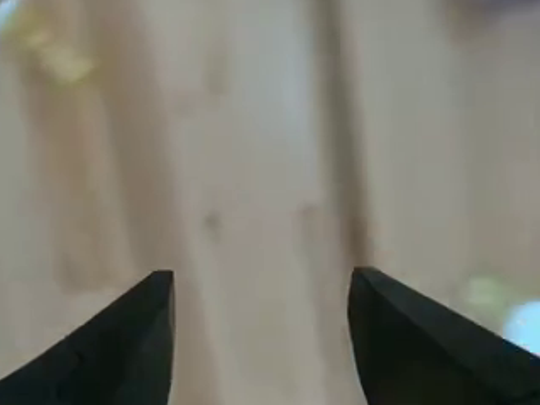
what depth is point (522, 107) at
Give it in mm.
306 millimetres
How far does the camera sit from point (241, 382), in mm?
360 millimetres
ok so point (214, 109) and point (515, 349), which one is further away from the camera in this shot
point (214, 109)
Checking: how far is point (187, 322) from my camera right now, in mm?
352 millimetres
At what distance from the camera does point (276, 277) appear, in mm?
353 millimetres
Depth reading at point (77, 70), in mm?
324 millimetres
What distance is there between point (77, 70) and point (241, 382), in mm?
224 millimetres
